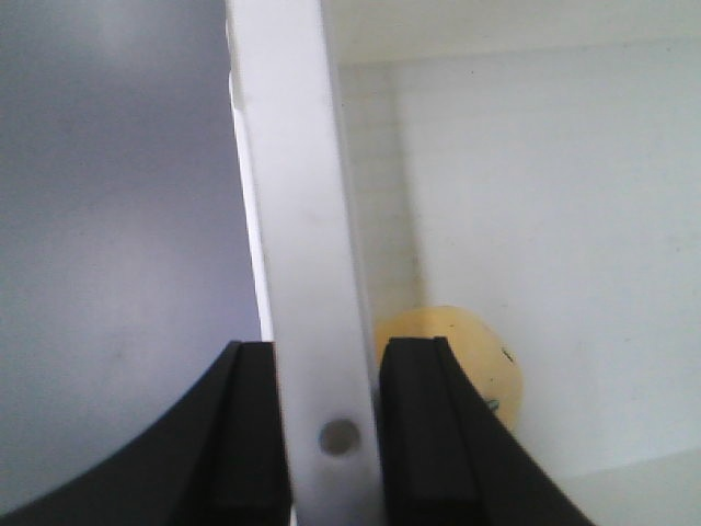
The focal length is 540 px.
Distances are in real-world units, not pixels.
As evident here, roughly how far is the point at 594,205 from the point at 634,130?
5.8 centimetres

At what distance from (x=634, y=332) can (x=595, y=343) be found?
0.028 m

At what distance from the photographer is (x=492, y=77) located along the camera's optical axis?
0.345 m

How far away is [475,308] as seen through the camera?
1.057 ft

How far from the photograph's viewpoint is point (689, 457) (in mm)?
323

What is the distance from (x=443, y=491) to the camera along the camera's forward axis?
0.069m

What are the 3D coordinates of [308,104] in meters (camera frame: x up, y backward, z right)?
(0.022, -0.090, -0.005)

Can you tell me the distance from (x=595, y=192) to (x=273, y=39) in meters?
0.310

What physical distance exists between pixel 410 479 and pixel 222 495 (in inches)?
0.99

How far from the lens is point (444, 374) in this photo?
0.094 metres

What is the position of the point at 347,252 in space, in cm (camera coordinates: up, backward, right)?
(-0.2, -8.6, 0.2)

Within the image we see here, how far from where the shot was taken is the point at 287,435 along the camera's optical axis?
0.261 ft

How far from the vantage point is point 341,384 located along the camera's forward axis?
0.267 ft

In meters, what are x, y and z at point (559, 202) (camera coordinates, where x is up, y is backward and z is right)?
(0.023, -0.343, 0.140)

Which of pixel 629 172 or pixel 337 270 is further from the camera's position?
pixel 629 172

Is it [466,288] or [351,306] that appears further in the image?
[466,288]

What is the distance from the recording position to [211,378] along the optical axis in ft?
0.307

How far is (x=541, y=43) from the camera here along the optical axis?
0.343m

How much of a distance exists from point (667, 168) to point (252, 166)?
0.353 m

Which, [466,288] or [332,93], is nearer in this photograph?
[332,93]

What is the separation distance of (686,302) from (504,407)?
0.150 metres
